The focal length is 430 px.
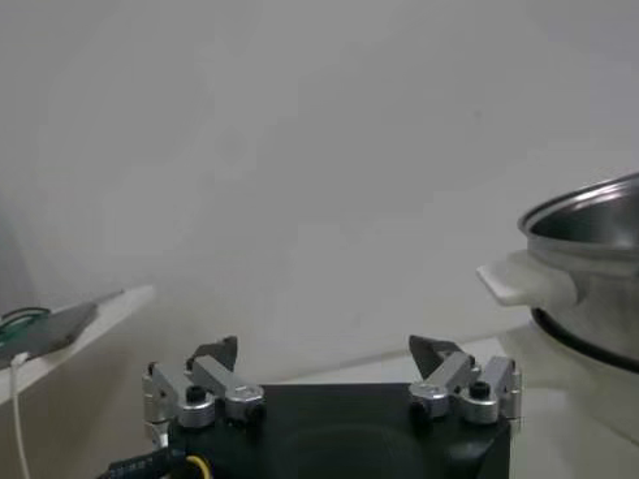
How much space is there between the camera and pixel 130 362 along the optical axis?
0.721 metres

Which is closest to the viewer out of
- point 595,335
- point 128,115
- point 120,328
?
point 595,335

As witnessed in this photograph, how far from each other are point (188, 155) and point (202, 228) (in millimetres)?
114

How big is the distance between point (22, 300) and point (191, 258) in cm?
32.6

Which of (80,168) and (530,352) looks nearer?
(530,352)

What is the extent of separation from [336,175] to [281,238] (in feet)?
0.418

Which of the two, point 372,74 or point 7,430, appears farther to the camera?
point 7,430

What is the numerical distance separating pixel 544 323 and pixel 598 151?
391 mm

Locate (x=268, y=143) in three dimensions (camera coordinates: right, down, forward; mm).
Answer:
(-76, -142, 635)

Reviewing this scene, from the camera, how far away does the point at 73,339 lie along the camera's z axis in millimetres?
391

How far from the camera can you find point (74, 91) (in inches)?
25.72

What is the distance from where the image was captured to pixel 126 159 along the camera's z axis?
0.662m

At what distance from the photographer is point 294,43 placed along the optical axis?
60.8 cm

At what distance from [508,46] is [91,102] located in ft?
2.017

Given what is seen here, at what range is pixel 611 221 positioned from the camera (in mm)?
395

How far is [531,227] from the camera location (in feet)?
1.136

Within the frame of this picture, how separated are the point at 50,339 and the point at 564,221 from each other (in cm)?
48.5

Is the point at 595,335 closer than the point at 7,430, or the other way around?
the point at 595,335

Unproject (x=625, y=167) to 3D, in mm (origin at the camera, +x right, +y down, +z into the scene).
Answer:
(416, -98, 595)

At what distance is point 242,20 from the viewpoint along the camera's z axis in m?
0.610

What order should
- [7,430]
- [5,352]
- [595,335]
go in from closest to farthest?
[595,335]
[5,352]
[7,430]

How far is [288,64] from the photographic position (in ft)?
2.013

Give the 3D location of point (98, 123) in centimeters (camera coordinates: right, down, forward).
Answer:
(-34.9, -18.3, 65.7)
